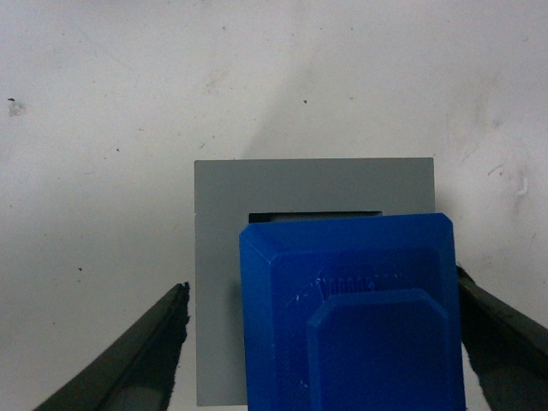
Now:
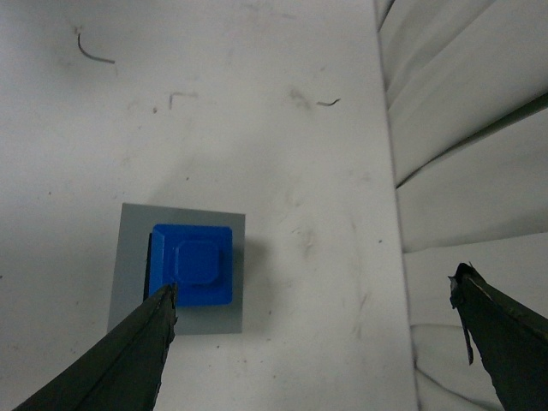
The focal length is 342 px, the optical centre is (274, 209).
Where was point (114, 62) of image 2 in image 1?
out of view
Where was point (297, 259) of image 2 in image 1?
[501, 218]
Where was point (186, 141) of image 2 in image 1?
[297, 39]
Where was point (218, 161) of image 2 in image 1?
[353, 64]
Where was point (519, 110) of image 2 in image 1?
out of view
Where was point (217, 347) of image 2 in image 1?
hidden
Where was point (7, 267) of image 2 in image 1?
[82, 256]
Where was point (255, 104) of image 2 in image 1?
out of view
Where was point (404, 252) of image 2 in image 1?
out of view
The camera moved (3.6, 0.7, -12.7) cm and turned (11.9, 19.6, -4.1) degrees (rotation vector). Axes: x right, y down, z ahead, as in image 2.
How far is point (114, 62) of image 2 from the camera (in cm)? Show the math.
Match in image 1: out of view, so can't triangulate
Depth ≈ 34.2 cm
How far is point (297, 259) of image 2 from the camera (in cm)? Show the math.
Match in image 1: (501, 218)
Lens distortion: small
Without the rotation = (501, 218) rotated by (-11.9, -19.6, 4.1) degrees = (359, 295)
Disparity in x = 359 − 297 = 62 px
Pixels from centre = 359 − 274 = 85 px
Depth = (focal length × move right − pixels from centre × move ahead) / disparity = (342 × 3.6 − 85 × (-12.7)) / 62 = (1231.2 − (-1079.5)) / 62 = 2310.7 / 62 = 37.3 cm
